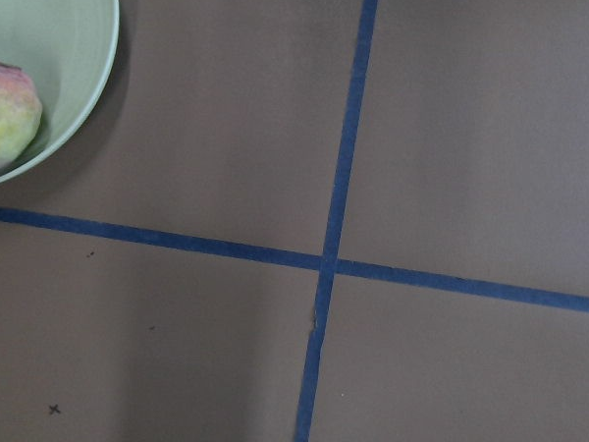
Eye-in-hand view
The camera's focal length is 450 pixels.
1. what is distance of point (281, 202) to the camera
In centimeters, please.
30.8 cm
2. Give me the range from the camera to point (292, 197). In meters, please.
0.308 m
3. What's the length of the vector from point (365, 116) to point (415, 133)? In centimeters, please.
3.6 cm
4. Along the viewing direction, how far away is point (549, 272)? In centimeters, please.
30.3 cm
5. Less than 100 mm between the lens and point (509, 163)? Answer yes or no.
no
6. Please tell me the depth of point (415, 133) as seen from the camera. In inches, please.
12.1 in
